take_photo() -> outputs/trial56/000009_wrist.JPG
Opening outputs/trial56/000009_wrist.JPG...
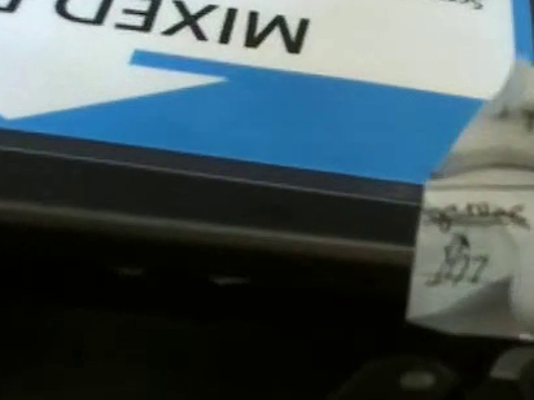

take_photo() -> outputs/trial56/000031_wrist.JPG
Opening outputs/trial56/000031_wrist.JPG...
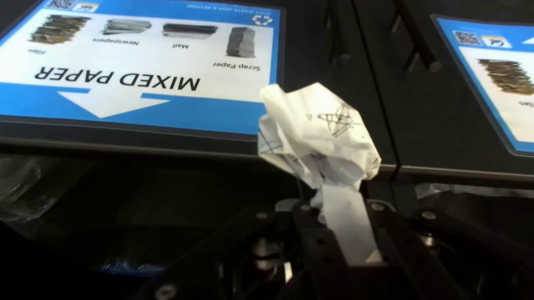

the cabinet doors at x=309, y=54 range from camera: 32.0 centimeters
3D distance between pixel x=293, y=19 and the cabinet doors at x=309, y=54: 7.4 centimeters
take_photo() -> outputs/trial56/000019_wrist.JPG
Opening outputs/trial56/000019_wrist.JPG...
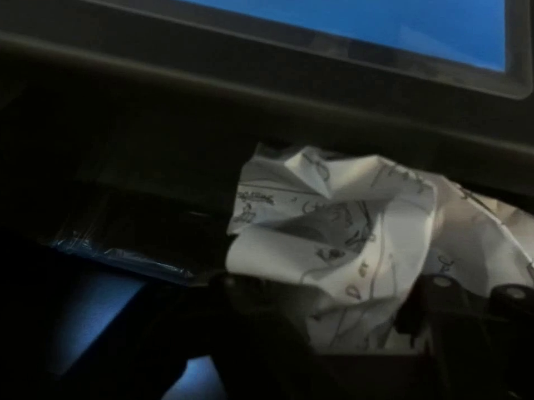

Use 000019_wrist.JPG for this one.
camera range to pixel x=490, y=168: 10.9 centimeters
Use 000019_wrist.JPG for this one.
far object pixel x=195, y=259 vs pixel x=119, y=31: pixel x=195, y=259
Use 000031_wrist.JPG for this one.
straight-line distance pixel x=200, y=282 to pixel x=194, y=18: 33.3 centimeters
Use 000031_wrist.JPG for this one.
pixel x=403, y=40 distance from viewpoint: 34.9 centimeters
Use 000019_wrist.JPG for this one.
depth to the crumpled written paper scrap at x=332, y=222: 12.3 centimeters
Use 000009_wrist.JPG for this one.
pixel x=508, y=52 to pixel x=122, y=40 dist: 11.3 centimeters
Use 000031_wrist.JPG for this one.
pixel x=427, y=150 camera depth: 24.7 centimeters
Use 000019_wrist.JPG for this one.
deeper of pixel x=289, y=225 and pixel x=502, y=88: pixel x=289, y=225
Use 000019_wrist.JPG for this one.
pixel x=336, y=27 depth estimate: 11.0 centimeters
